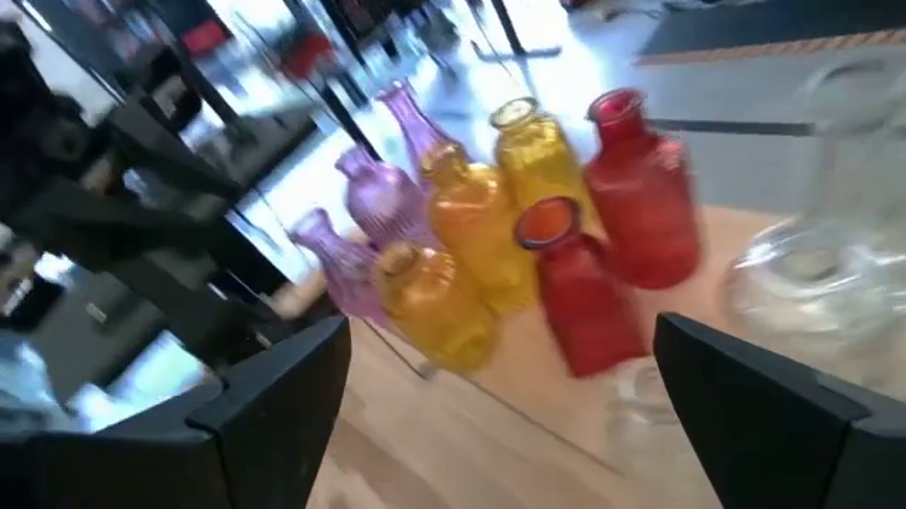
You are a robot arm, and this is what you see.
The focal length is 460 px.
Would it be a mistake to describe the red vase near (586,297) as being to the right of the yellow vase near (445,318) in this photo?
no
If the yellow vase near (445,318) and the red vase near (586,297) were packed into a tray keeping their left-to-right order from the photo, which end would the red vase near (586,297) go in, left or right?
right
